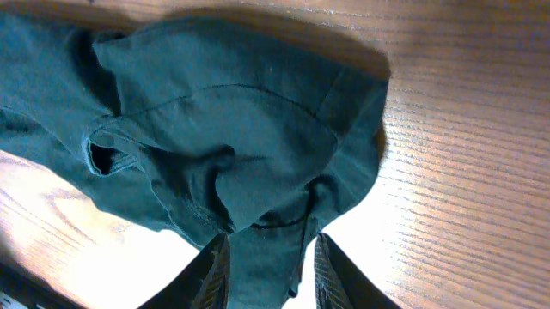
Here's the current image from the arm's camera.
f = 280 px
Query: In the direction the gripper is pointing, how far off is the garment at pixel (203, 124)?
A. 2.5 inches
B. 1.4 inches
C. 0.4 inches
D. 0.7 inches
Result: A. 2.5 inches
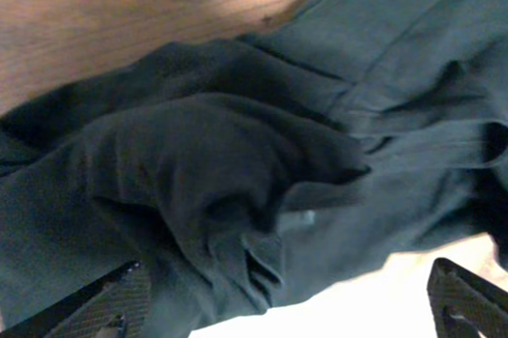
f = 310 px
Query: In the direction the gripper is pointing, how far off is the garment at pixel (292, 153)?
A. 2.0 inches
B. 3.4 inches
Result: A. 2.0 inches
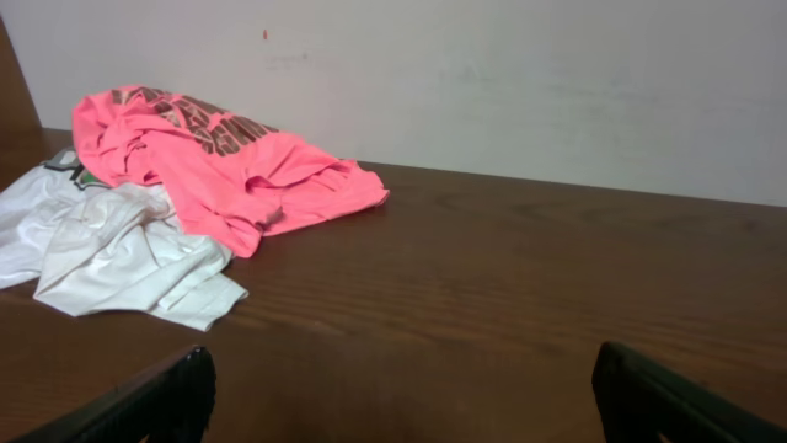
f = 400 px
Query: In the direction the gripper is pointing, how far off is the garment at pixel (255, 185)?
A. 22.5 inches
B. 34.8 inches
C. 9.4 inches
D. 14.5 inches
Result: D. 14.5 inches
